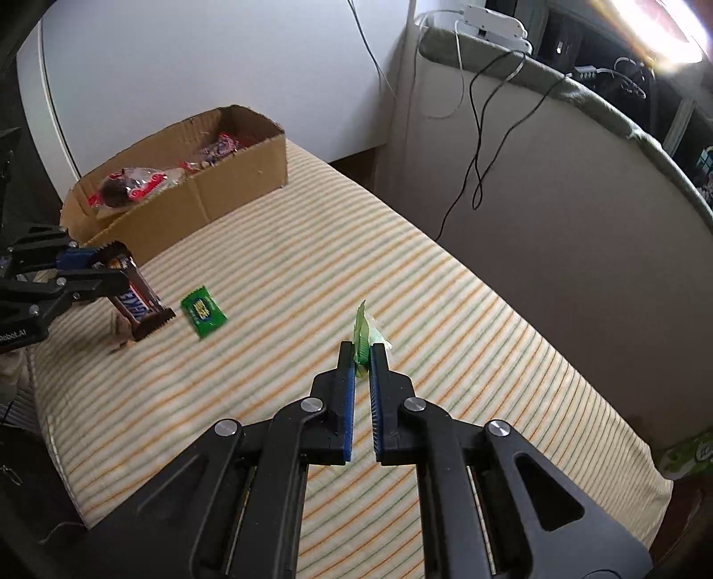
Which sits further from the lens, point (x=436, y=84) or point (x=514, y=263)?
Point (x=514, y=263).
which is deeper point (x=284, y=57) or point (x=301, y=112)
Point (x=301, y=112).
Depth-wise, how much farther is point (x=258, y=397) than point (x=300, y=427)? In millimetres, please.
~91 mm.
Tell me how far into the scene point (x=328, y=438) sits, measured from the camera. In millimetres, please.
~68 mm.
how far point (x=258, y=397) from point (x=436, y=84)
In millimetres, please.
~578 mm.
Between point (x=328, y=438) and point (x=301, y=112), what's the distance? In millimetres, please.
~497 mm.
